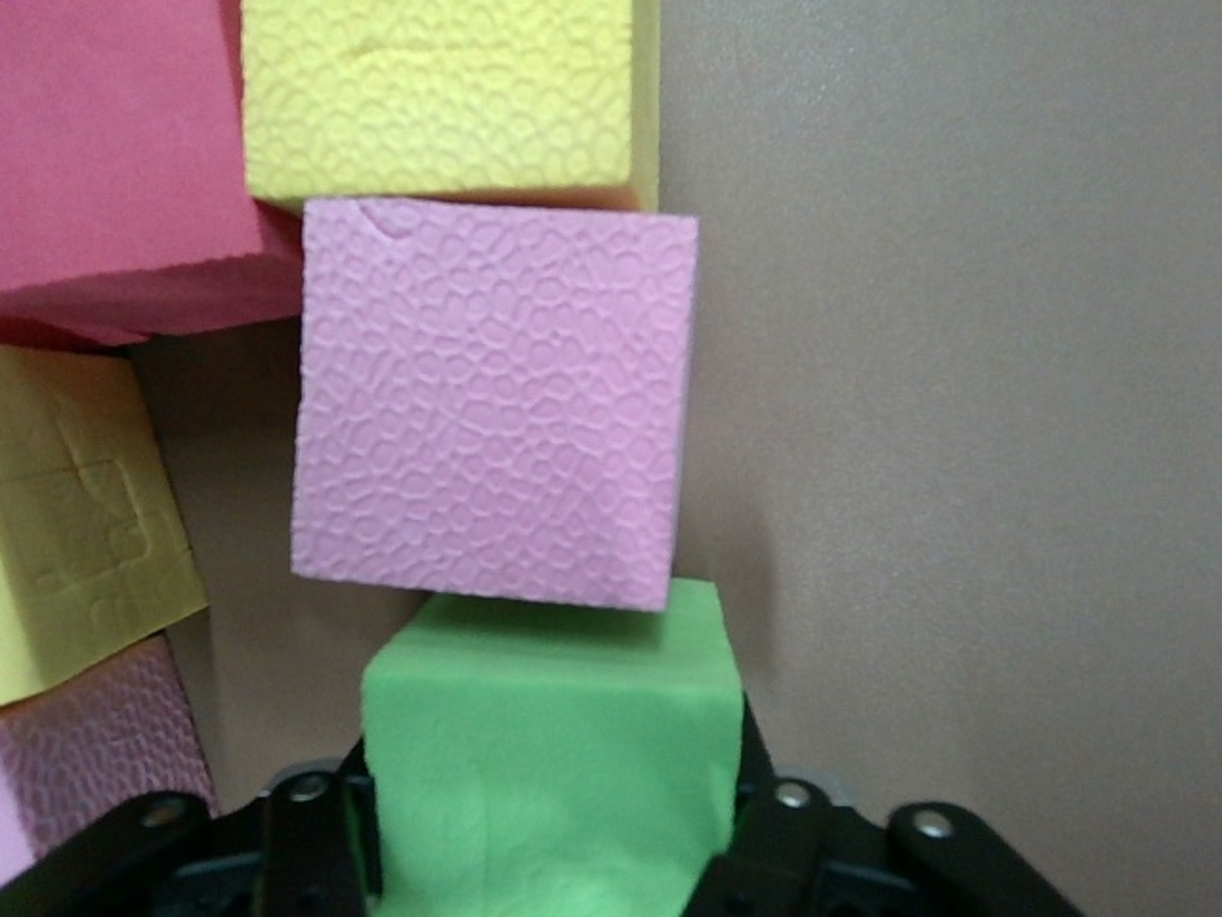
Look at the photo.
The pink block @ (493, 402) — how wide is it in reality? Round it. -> Around 0.06 m
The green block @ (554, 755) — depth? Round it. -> Around 0.11 m
